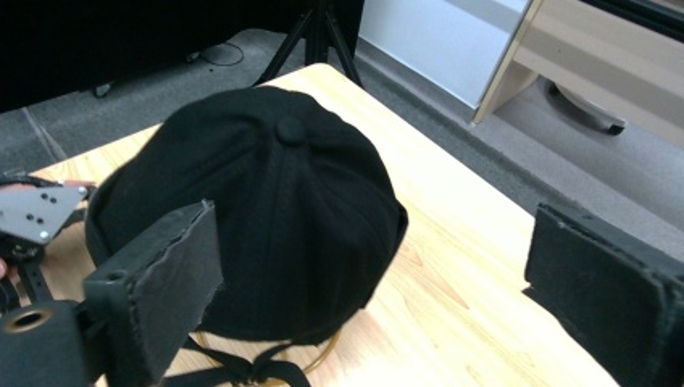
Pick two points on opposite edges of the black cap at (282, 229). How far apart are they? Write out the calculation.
Physical span ≈ 15.8 cm
Edge pixels: (147, 145), (375, 287)
Span in the image = √((375 - 147)² + (287 - 145)²) = 269 px
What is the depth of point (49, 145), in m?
1.247
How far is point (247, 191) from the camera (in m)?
0.173
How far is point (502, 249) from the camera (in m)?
0.460
